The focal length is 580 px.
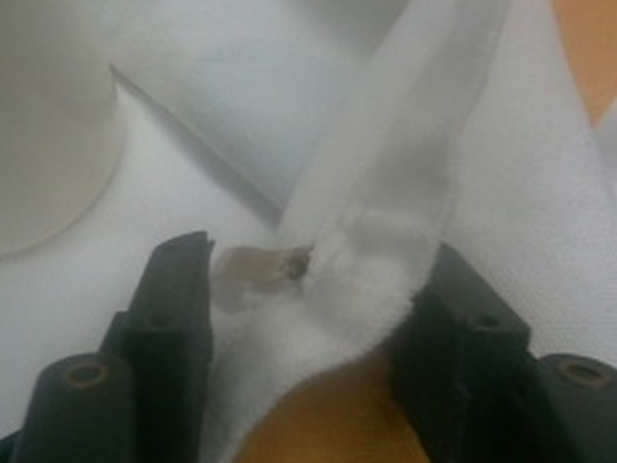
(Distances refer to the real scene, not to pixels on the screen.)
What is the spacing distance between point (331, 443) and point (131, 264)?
6.2 centimetres

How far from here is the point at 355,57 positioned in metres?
0.16

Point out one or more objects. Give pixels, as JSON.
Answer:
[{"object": "bag", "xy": [376, 246]}]

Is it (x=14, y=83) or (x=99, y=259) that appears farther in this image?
(x=99, y=259)

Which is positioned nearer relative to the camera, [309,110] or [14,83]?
[14,83]

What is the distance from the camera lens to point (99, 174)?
13.7 cm

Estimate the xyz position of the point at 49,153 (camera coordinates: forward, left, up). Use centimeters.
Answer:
(11.5, 5.4, 1.6)

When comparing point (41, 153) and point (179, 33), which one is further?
point (179, 33)

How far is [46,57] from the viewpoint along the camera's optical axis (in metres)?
0.10

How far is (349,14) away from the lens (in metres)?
0.16

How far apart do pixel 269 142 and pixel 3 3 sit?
6.3 cm

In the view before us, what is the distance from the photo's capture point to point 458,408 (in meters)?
0.08

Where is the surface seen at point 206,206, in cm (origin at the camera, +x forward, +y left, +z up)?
(13.4, 2.4, 0.6)

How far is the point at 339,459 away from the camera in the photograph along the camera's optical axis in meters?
0.10

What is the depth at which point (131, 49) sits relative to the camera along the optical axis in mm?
153

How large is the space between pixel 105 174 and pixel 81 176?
0.036 feet

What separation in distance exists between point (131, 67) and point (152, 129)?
1.8 centimetres

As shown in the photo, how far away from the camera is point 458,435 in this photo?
3.07 inches
